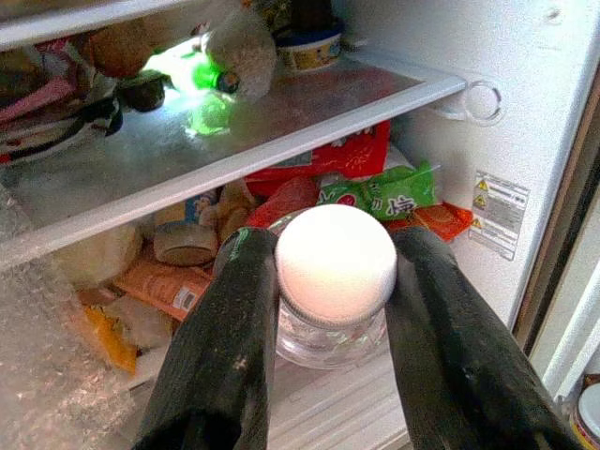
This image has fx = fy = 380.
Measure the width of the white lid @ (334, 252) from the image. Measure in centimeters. ~2.7cm.
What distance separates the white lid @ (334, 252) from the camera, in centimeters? ~8.6cm.
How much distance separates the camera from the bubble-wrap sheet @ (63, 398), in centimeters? ~28.6cm.
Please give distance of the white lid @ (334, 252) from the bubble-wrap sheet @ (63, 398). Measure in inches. ~11.9in.
